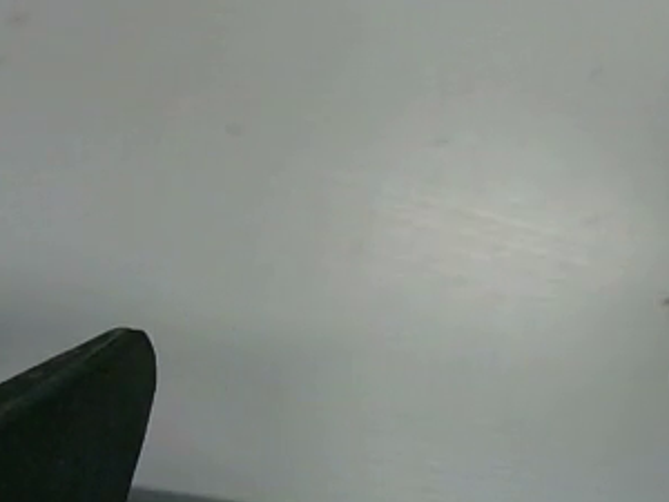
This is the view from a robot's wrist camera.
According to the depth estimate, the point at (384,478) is 14.2 inches from the camera.
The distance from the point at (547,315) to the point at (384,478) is 3.8 inches.
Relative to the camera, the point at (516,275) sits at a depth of 14.5 inches.
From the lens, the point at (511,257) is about 14.5 inches away.
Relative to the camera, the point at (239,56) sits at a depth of 14.1 inches.
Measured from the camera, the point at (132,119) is 13.9 inches away.
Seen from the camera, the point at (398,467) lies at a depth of 14.2 inches.
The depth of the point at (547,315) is 14.5 inches.
